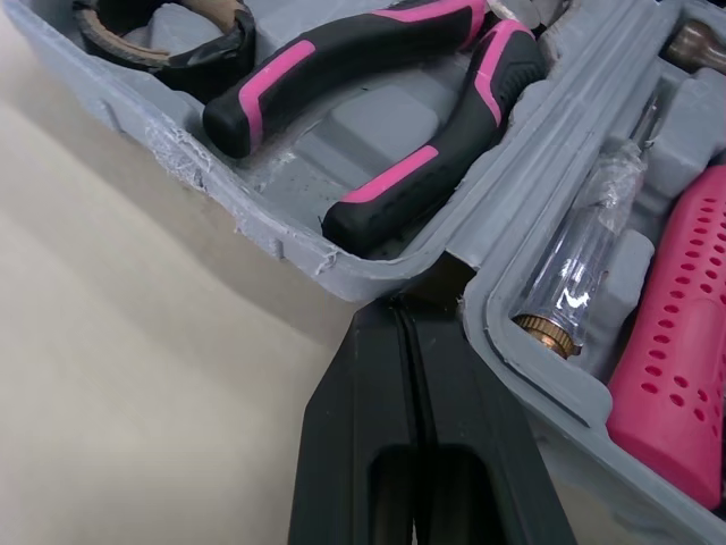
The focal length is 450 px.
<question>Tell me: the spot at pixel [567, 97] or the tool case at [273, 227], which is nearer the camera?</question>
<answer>the tool case at [273, 227]</answer>
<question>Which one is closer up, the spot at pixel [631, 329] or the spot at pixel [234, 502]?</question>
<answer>the spot at pixel [234, 502]</answer>
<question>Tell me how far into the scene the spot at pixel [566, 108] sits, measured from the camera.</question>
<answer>roughly 11.4 cm</answer>
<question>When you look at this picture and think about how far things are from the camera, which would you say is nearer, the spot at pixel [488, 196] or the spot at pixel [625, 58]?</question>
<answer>the spot at pixel [488, 196]</answer>
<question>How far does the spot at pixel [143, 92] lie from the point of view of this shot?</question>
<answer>roughly 9.3 cm</answer>
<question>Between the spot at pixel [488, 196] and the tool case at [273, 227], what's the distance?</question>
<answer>roughly 4.7 cm</answer>
